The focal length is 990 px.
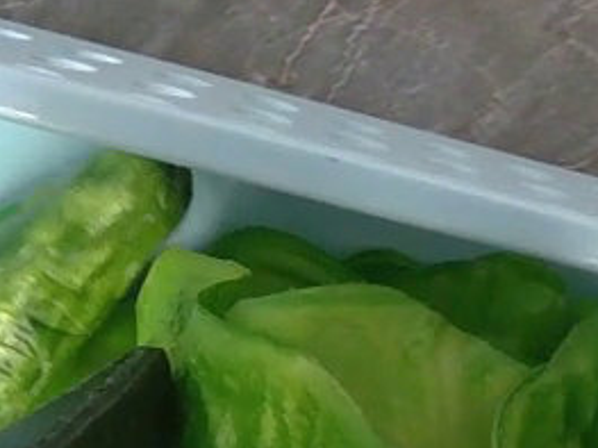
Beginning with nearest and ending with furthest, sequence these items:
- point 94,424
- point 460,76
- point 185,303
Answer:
point 94,424
point 185,303
point 460,76

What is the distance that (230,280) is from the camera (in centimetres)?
14.1

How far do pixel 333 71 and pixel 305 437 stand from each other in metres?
0.09

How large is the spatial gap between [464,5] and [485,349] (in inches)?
3.11

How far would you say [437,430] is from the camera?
118 mm

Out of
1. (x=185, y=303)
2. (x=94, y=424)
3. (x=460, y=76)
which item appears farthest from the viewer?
(x=460, y=76)

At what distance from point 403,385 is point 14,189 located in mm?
101

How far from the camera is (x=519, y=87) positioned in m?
0.18

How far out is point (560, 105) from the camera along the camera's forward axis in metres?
0.18

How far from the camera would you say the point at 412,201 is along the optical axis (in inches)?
4.08

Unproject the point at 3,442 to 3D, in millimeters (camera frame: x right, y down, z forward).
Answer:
(-31, 23, 107)

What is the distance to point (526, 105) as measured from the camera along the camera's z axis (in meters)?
0.18

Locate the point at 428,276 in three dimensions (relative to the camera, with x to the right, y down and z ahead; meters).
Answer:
(0.020, 0.008, 0.146)

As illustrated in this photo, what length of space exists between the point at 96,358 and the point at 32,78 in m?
0.07

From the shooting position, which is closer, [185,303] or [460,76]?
[185,303]

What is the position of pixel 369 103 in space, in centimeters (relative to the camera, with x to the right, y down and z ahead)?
(1.4, -2.2, 18.4)

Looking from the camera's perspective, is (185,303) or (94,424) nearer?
(94,424)

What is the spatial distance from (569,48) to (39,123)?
10.8 centimetres

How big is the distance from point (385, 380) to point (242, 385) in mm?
18

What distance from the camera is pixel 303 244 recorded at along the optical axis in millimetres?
155

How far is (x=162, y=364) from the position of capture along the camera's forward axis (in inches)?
5.45

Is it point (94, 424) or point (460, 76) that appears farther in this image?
point (460, 76)

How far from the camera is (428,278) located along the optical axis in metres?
0.14
